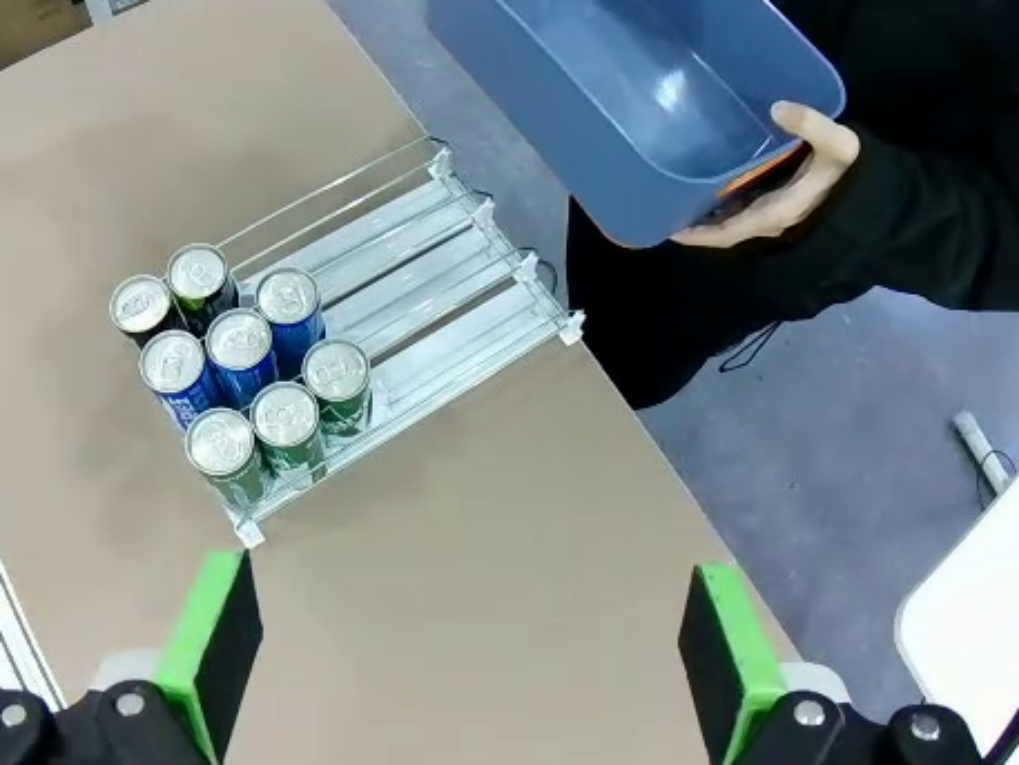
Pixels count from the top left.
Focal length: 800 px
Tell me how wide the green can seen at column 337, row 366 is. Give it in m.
0.04 m
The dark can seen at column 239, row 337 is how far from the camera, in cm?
61 cm
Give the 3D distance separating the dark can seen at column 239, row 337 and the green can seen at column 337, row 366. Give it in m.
0.08 m
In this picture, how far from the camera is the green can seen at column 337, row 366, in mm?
608 mm
